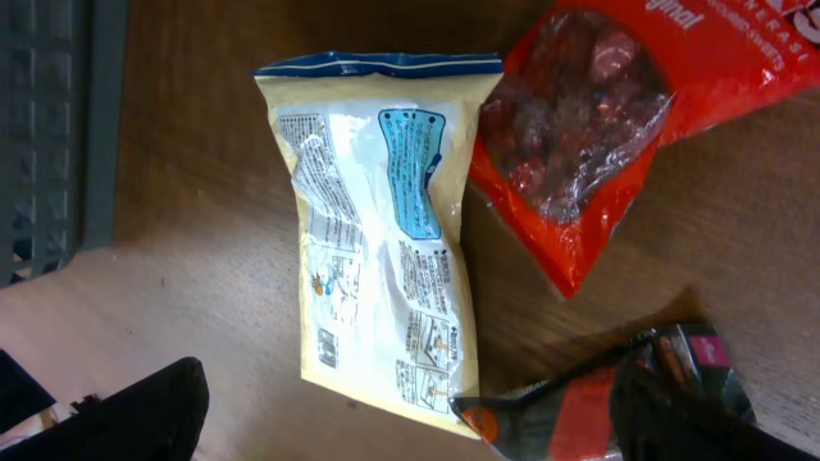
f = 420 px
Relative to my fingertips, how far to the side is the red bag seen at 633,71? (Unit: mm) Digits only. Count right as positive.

82

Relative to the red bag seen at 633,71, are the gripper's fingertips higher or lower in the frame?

lower

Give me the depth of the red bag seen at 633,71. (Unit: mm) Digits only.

150

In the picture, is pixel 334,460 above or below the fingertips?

below

